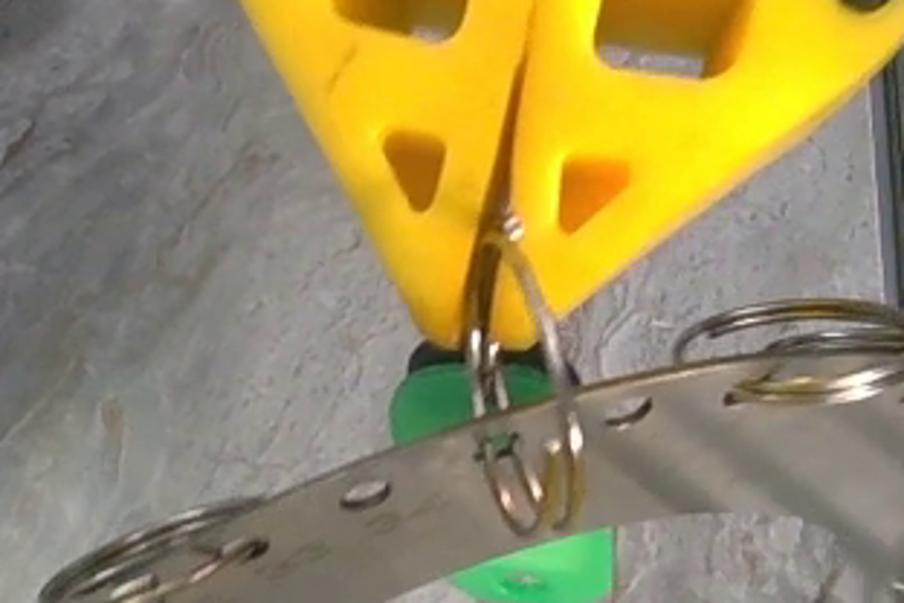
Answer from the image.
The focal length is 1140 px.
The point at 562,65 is 20 cm above the tabletop.
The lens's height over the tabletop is 25 cm.
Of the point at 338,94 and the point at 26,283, the point at 26,283 is lower.
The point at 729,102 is 20 cm above the tabletop.
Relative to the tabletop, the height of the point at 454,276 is 18 cm.
